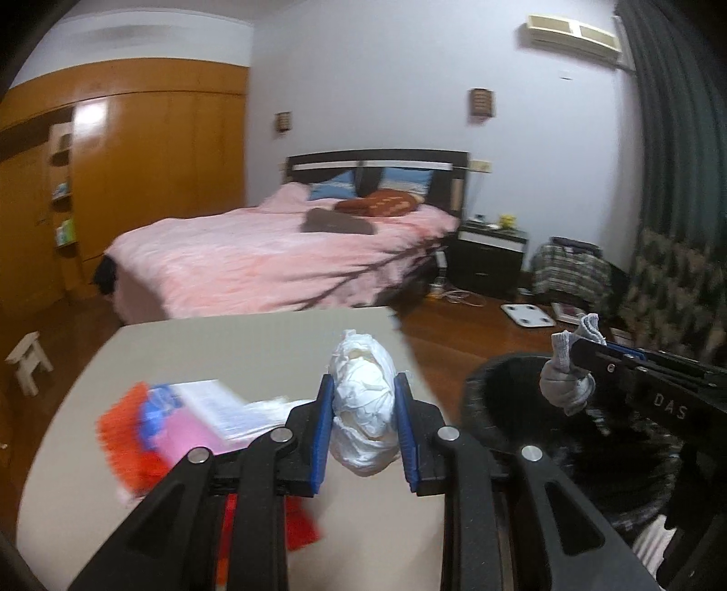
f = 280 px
**Question:** Q: distance between the beige table @ [236, 350] and the crumpled white plastic wad @ [362, 400]?
**Answer:** approx 35.0cm

**Question:** Range to the bin @ [523, 409]?
**Answer:** That's 36.6cm.

**Question:** What distance separates the surface at [406, 207] from the camera?
**Answer:** It's about 175.2cm away.

**Question:** does the surface at [478, 168] sit closer to the lens than the surface at [245, 278] does
**Answer:** Nope.

